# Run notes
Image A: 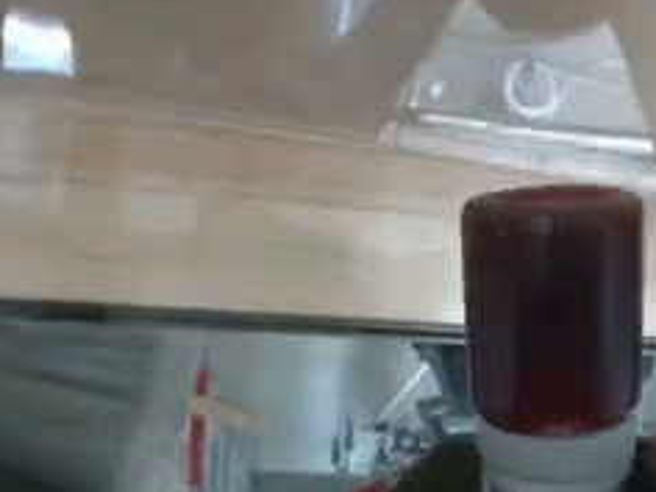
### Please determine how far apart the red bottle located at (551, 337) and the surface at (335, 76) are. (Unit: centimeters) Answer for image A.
4.2 cm

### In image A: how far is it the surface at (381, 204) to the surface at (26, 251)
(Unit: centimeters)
7.3 cm

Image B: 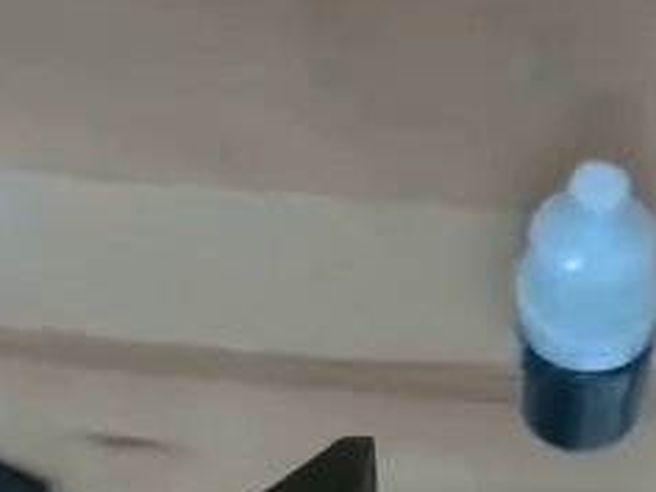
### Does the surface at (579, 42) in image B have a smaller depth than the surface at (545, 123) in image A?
yes

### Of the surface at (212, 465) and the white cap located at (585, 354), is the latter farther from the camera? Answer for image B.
no

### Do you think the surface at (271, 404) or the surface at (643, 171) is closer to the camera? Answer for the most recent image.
the surface at (643, 171)

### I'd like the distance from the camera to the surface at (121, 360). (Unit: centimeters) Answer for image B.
17.5 cm

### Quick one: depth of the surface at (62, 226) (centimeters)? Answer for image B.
14.1 cm

